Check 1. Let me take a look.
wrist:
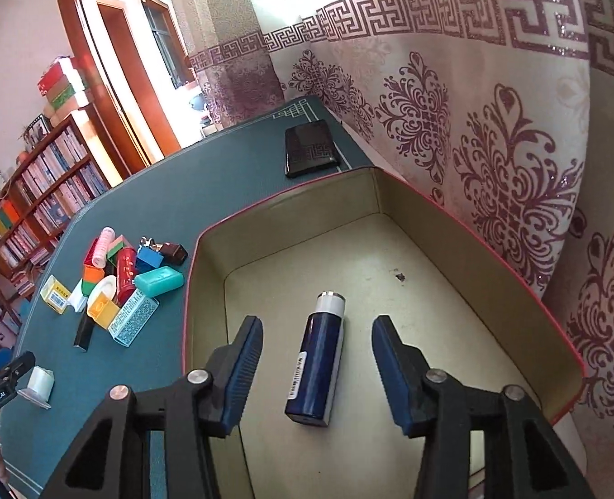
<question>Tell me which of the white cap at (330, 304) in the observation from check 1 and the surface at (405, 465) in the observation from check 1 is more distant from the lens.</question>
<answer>The white cap at (330, 304) in the observation from check 1</answer>
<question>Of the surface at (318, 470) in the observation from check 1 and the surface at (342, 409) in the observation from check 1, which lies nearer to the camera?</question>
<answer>The surface at (318, 470) in the observation from check 1</answer>
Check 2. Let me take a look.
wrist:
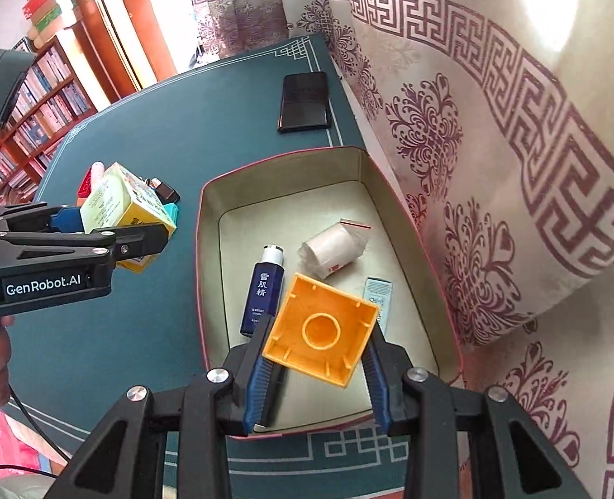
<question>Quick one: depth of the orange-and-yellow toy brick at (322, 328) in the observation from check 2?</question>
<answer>Approx. 92 mm</answer>
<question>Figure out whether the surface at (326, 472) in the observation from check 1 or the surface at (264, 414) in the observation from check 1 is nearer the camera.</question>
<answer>The surface at (326, 472) in the observation from check 1</answer>
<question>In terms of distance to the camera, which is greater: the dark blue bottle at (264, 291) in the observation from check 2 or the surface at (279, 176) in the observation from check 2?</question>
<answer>The surface at (279, 176) in the observation from check 2</answer>
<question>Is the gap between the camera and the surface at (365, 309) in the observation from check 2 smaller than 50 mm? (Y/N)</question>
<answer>N</answer>
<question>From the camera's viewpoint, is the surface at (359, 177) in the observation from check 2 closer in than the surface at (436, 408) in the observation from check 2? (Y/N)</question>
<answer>N</answer>
